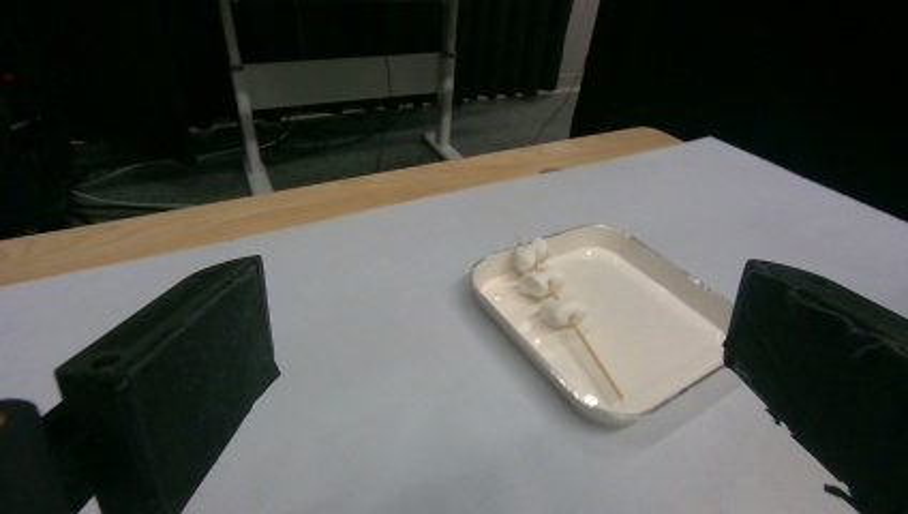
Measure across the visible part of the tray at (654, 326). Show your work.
Physical span ≈ 14.7 cm
Edges: (545, 238), (684, 390)
Apparent span = √((684 − 545)² + (390 − 238)²) = 206 px
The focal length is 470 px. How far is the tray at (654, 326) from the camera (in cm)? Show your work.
Depth = focal length × physical span / apparent span = 470 × 14.7 / 206 = 33.5 cm
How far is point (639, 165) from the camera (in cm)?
53.0
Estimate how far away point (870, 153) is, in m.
0.746
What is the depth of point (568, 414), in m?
0.261
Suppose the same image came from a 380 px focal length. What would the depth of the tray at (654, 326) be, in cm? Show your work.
Depth = focal length × physical span / apparent span = 380 × 14.7 / 206 = 27.1 cm
